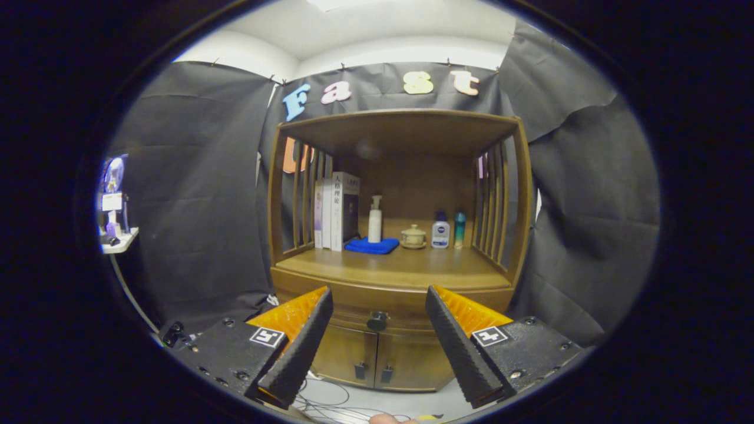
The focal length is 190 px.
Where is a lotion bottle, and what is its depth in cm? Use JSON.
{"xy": [375, 214], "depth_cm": 64.0}
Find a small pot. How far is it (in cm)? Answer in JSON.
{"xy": [412, 236], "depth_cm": 59.1}
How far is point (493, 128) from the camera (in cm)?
32.8
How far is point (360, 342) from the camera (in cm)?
34.5
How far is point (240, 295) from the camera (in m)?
0.951
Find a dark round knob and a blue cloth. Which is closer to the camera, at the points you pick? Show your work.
Dark round knob: at (378, 321), depth ≈ 31.1 cm
Blue cloth: at (380, 248), depth ≈ 55.8 cm
Depths: 31.1 < 55.8
Closer to the camera: dark round knob
